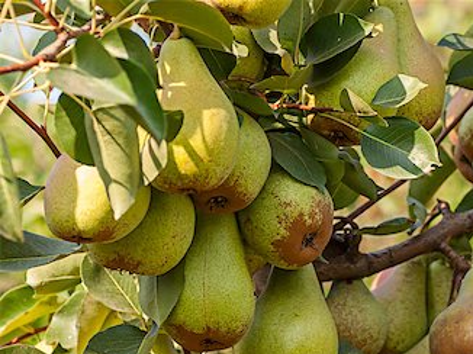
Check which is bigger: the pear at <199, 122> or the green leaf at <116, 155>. the pear
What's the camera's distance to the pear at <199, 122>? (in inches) 45.7 in
